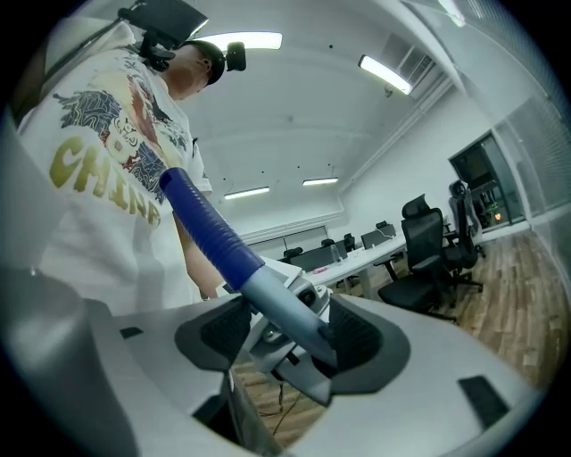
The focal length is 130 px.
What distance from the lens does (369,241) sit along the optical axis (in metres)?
2.006

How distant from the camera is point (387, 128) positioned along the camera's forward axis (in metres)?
2.650

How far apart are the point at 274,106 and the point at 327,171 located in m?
3.044

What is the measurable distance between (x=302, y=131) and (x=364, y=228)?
3824mm

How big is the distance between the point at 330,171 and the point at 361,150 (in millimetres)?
1308

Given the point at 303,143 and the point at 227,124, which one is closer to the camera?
the point at 227,124

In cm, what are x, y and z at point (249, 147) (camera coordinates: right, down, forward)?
(-91.7, -189.6, 278.8)

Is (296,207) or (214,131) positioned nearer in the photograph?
(214,131)

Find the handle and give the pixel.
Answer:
(268,286)

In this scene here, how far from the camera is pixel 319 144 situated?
3.219 metres

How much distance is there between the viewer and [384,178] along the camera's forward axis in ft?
10.871

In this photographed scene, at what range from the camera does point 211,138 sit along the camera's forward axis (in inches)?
87.55

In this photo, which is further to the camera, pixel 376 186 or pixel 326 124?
pixel 376 186

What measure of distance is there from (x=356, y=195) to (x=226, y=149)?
439.4cm

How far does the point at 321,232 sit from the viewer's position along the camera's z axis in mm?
5323

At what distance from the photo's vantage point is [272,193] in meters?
4.758

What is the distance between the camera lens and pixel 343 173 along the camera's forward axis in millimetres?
4775

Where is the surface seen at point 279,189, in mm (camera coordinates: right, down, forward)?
(-334, -1452, 4828)
